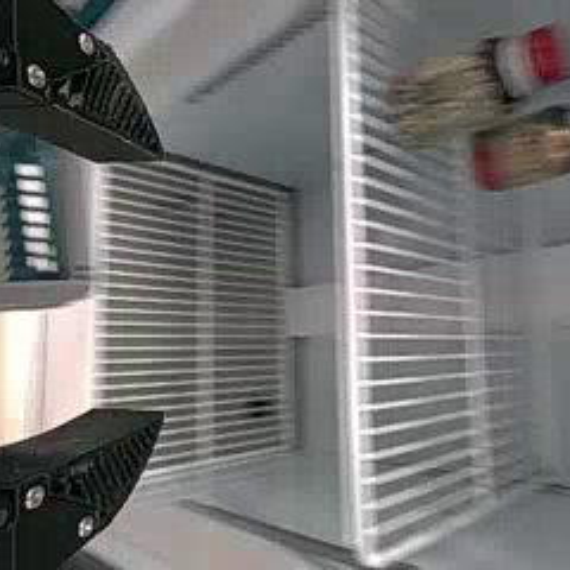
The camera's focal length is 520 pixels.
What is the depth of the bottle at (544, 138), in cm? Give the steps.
Actual size: about 5.6 cm
Edges: (536, 114), (556, 173)
Size in pixels = sqrt((556 - 536)^2 + (173 - 114)^2) = 62 px
Depth = focal length * actual size / size in pixels = 520 * 5.6 / 62 = 47.0 cm
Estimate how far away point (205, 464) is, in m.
0.784
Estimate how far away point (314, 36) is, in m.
0.507
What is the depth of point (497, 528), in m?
0.457
